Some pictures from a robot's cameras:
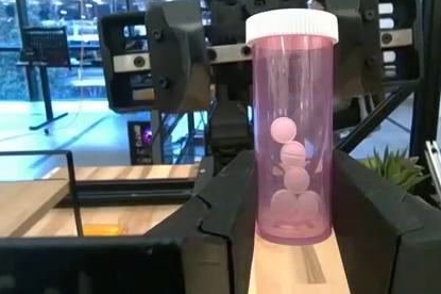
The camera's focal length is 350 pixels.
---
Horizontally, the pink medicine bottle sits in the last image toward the right.
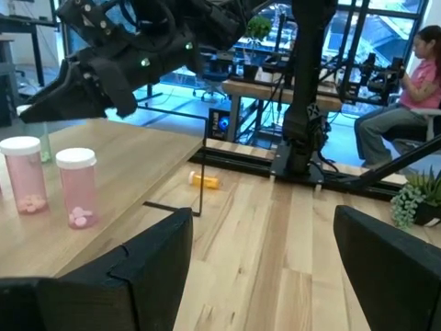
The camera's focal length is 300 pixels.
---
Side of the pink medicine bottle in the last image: left.
